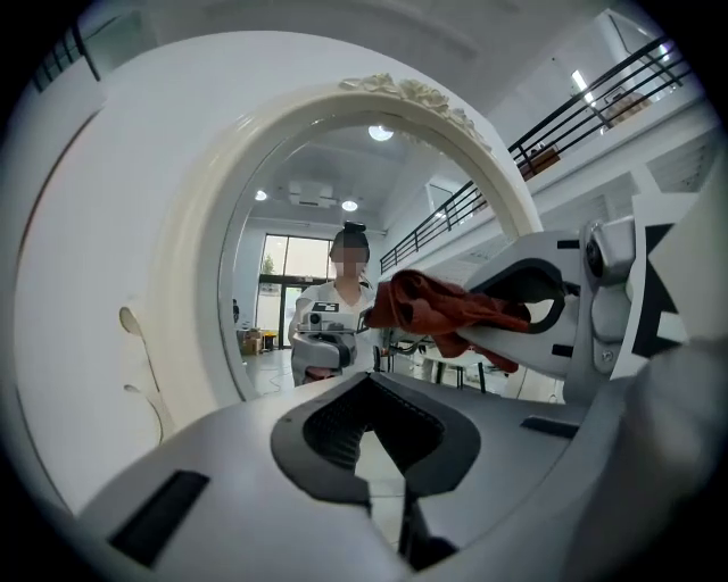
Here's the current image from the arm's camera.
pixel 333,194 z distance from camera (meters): 5.15
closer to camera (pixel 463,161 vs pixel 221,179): pixel 221,179
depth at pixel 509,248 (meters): 0.11
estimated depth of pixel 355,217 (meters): 6.01
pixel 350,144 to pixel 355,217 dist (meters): 2.72
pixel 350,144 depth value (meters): 3.44
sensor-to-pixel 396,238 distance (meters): 5.93
